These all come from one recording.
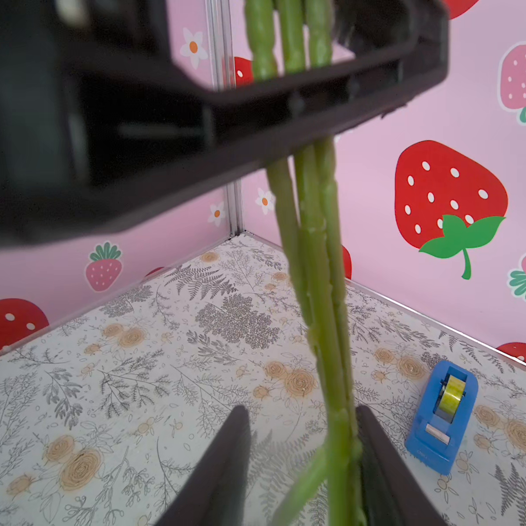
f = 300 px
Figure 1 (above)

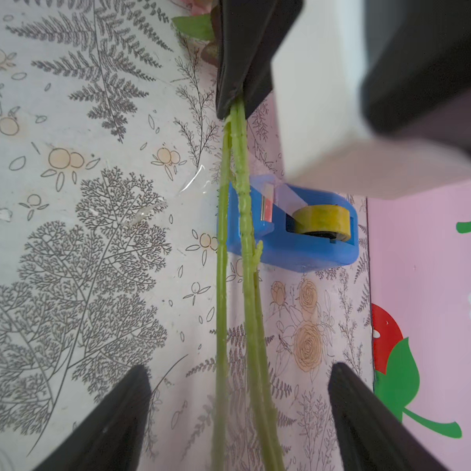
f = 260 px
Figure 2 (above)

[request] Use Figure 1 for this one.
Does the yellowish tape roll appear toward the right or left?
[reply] right
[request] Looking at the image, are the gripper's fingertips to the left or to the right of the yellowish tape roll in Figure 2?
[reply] left
